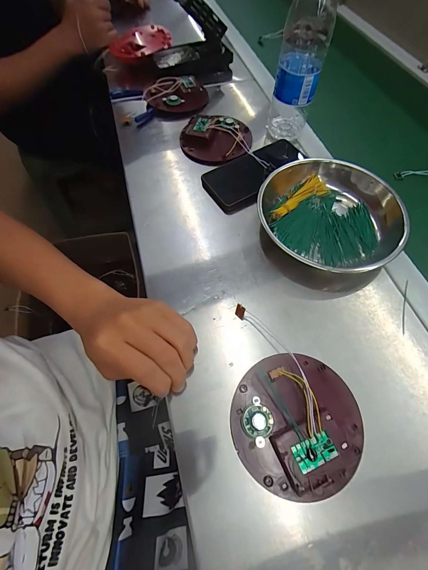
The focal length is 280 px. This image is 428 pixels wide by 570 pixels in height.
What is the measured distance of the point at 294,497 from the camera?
244mm

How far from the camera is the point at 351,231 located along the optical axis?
36.8 centimetres

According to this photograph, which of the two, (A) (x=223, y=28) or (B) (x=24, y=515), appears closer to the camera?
(B) (x=24, y=515)

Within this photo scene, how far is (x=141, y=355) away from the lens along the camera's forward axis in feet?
0.808

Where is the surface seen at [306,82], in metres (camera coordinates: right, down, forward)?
(0.131, -0.289, 0.375)

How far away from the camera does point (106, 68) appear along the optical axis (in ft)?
2.021

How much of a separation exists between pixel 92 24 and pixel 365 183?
2.357 ft

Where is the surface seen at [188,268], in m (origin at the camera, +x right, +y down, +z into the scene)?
(-0.035, -0.026, 0.393)

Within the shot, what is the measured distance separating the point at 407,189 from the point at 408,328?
0.257m

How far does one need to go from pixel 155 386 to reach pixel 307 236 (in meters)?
0.260

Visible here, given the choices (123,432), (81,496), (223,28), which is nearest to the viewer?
(81,496)

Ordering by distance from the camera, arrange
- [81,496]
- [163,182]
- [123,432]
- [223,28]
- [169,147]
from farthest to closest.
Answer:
[223,28]
[169,147]
[163,182]
[123,432]
[81,496]

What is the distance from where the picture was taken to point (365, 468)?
0.827 feet

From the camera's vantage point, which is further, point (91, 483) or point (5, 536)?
point (91, 483)

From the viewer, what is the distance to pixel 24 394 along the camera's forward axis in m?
0.334

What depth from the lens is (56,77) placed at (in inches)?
24.17

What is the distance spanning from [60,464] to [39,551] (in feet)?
0.227

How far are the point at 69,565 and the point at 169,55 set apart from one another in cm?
83.2

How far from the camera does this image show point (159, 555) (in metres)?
0.345

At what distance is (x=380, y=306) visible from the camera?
0.324 metres

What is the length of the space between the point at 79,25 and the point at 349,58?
0.611 m

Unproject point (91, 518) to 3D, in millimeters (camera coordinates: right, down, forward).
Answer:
(-129, 246, 314)

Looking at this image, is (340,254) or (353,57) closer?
(340,254)
